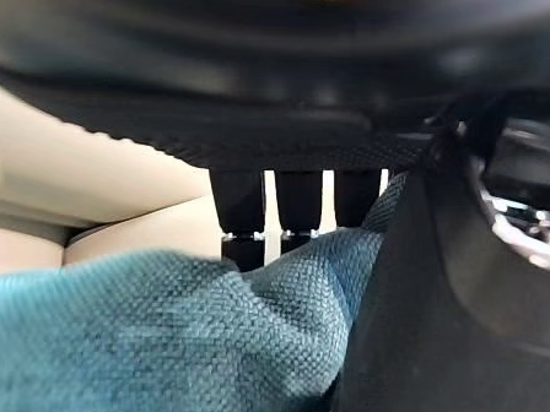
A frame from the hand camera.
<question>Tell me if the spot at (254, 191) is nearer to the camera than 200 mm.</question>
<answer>Yes</answer>
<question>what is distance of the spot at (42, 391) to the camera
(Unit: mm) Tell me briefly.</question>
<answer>The camera is separated from the spot at (42, 391) by 90 mm.</answer>
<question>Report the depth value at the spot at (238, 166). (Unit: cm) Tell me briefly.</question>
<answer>In camera coordinates, the spot at (238, 166) has a depth of 8.3 cm.</answer>
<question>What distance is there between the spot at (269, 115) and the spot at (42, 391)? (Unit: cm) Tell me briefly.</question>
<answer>A string stretched from the spot at (269, 115) to the spot at (42, 391) would measure 7.9 cm.</answer>
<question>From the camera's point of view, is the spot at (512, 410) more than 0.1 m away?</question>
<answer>No</answer>
